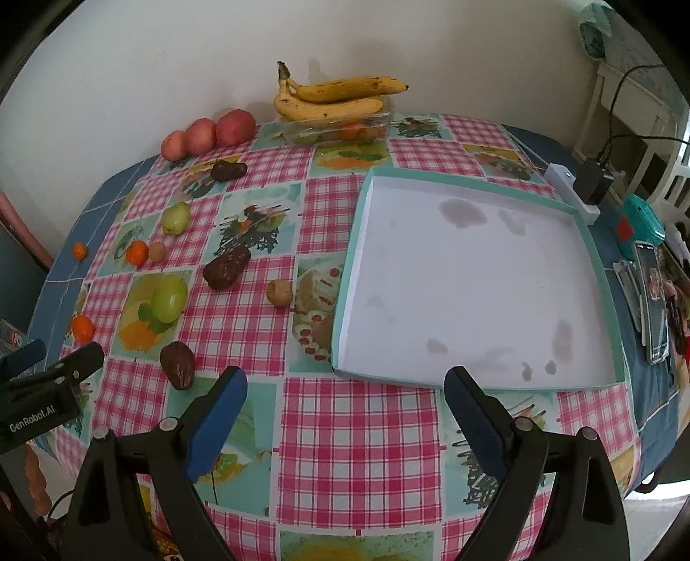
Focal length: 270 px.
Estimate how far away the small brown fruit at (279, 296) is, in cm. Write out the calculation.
Real span ≈ 2.4 cm
Edge pixels: (278, 279), (280, 306)
Span in the image = √((280 − 278)² + (306 − 279)²) = 27 px
Distance = focal length × real span / span in the image = 270 × 2.4 / 27 = 24.0 cm
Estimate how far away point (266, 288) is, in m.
0.255
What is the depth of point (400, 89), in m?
0.324
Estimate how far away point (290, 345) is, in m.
0.224
